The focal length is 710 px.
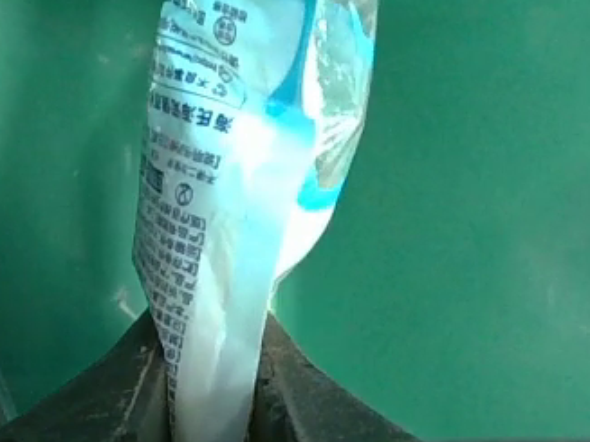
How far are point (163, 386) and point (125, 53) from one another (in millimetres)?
116

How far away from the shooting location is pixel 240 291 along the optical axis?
0.319 ft

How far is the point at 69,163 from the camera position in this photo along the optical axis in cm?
18.6

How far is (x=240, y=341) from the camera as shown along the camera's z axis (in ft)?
0.325

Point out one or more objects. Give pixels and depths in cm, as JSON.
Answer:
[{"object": "swab packet", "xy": [251, 94], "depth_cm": 9.3}]

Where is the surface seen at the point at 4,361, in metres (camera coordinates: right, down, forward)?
(-0.078, 0.038, 0.183)

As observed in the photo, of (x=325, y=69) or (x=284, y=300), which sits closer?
(x=325, y=69)

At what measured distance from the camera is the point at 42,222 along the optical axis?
7.25 inches

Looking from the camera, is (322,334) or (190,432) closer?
(190,432)

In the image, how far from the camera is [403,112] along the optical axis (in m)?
0.200

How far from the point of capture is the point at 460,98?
0.186 m

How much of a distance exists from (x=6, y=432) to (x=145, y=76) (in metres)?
0.138

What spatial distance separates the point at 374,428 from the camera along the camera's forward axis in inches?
3.19

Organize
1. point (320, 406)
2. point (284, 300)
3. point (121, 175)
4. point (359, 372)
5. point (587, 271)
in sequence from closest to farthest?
point (320, 406) < point (587, 271) < point (121, 175) < point (359, 372) < point (284, 300)

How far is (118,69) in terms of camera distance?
190 millimetres

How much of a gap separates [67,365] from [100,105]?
0.074 meters

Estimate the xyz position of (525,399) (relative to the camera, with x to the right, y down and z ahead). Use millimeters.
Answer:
(57, 45, 183)

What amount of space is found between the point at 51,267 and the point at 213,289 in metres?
0.107
